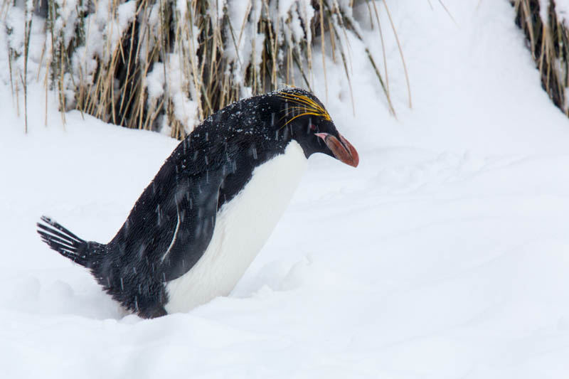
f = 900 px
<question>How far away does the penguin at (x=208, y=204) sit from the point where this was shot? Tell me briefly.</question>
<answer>Estimated at 1.37 metres.</answer>
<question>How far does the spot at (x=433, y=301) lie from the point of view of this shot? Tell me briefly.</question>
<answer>Close to 1.28 metres.</answer>
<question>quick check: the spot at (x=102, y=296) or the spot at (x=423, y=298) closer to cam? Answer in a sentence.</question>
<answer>The spot at (x=423, y=298) is closest.</answer>
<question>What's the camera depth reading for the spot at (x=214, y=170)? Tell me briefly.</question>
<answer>Estimated at 1.39 metres.</answer>
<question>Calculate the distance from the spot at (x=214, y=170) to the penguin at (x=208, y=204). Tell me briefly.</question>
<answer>Roughly 0.06 metres.</answer>
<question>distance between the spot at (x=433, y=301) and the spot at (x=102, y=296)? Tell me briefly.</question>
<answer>Roughly 0.57 metres in a straight line.</answer>
